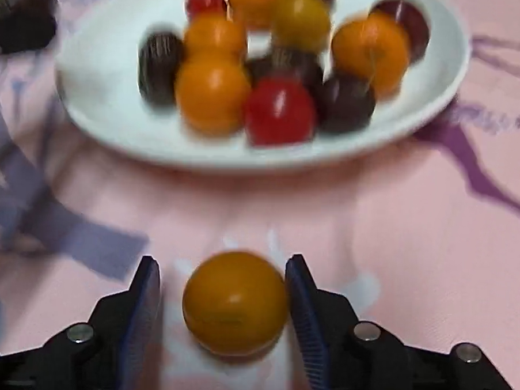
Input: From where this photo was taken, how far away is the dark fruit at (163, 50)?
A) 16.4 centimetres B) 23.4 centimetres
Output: A)
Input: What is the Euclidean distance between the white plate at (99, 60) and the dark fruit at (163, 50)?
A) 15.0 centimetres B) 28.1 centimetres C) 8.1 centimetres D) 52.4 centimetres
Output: C)
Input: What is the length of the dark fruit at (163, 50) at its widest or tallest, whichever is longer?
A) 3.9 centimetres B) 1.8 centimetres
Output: A)
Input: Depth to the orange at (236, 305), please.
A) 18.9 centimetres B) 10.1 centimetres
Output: B)
